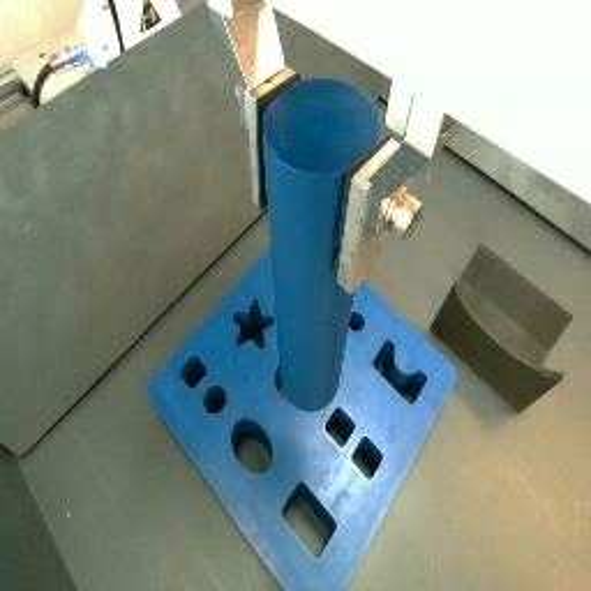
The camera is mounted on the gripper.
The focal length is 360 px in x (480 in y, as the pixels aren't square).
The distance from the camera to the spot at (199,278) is 47 centimetres.
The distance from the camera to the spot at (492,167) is 55 centimetres.
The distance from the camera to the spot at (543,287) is 47 centimetres.
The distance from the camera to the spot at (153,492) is 37 centimetres.
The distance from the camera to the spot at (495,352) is 38 centimetres.
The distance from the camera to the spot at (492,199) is 53 centimetres.
